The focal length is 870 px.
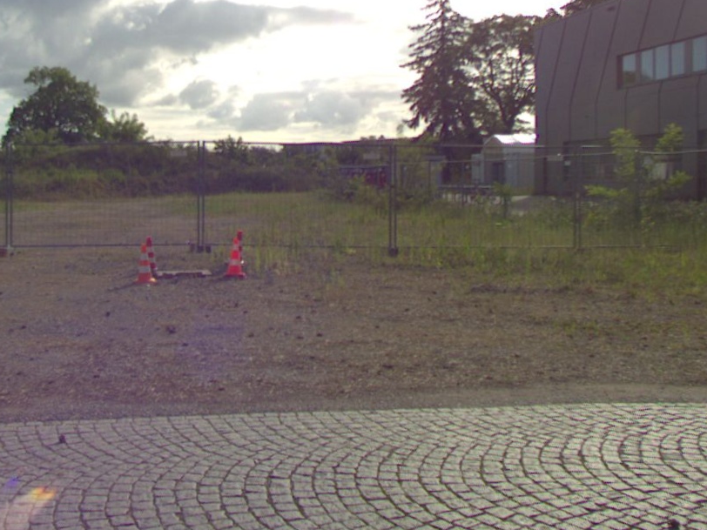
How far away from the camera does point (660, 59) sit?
4462 centimetres

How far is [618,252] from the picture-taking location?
16113mm

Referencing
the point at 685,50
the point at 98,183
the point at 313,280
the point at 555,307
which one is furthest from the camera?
the point at 98,183

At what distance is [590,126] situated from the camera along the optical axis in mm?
48404

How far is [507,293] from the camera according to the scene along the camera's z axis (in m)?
11.2

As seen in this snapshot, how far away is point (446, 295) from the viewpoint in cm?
1097

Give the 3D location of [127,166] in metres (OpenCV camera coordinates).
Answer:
(-18.22, -7.60, 67.75)

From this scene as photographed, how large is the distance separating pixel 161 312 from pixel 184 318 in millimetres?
502

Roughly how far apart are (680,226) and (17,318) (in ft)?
47.1

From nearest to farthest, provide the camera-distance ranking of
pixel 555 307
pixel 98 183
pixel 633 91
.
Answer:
pixel 555 307 < pixel 633 91 < pixel 98 183

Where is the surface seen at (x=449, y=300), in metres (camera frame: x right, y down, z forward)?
(1.07, 0.38, 10.45)

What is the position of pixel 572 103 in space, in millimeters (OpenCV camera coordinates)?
(11862, -8793, 50071)

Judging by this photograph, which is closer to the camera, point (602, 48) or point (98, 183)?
point (602, 48)

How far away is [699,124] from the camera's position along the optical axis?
131 ft

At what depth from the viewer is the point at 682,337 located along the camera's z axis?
8782 millimetres

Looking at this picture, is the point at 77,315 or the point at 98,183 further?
the point at 98,183

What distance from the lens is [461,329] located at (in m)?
8.88

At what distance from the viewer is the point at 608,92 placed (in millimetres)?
46814

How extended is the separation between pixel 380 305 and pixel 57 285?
440 centimetres

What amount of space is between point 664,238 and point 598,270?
4758 millimetres

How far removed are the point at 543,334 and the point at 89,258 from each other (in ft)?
28.3

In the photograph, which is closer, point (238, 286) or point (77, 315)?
point (77, 315)

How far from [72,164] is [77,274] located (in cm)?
5688
